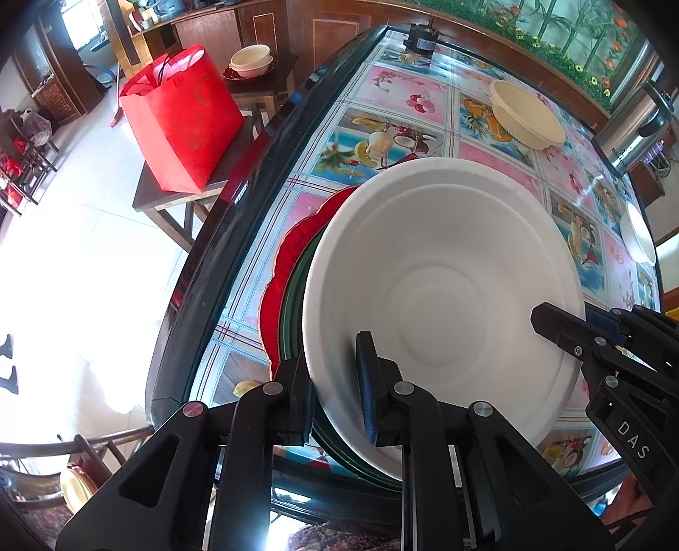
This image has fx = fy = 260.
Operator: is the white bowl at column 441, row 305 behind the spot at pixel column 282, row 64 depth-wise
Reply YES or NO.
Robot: NO
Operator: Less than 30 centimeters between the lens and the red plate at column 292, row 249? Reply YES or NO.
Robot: YES
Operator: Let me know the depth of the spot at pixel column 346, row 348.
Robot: approximately 10.9 centimeters
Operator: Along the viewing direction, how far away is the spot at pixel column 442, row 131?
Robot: approximately 26.7 centimeters
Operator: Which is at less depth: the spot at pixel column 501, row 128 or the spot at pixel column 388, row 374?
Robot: the spot at pixel column 388, row 374
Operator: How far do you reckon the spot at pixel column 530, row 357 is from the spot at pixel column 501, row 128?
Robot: approximately 34.5 centimeters
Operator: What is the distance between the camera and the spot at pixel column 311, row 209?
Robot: approximately 22.2 centimeters
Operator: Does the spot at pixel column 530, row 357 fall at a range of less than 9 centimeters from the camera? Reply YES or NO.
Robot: NO
